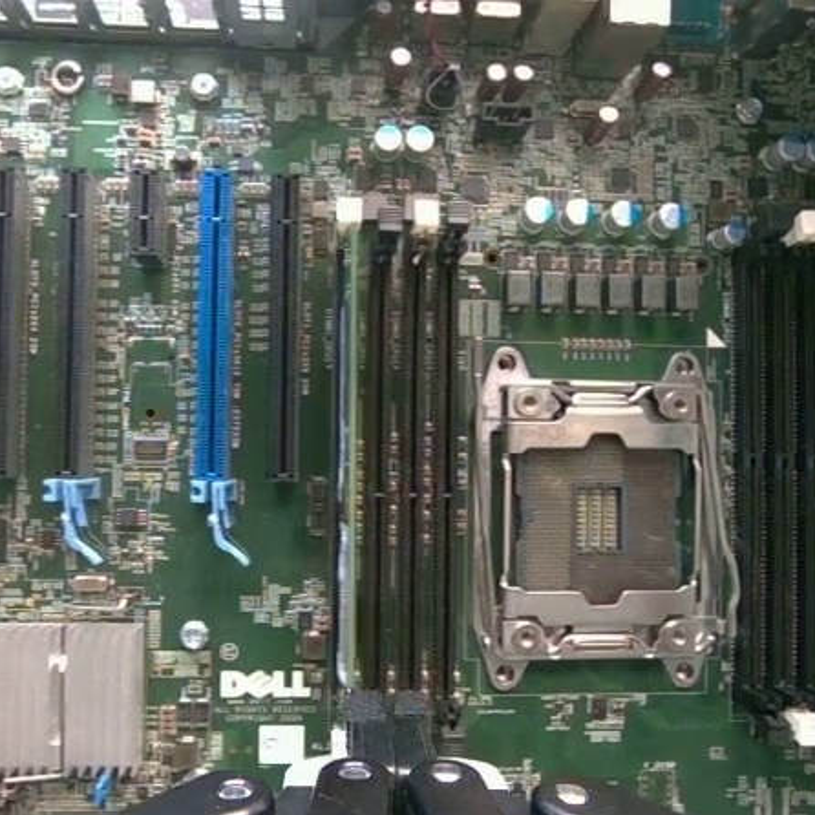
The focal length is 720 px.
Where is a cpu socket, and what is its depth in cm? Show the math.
Pixel: (605, 523)
Endpoints: (601, 383), (605, 658)
Size in pixels = sqrt((605 - 601)**2 + (658 - 383)**2) = 275 px
Actual size ~ 8.4 cm
Depth = focal length * actual size / size in pixels = 720 * 8.4 / 275 = 22.0 cm
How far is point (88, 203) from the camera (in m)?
0.212
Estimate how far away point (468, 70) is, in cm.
22.5
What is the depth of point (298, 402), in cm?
22.0
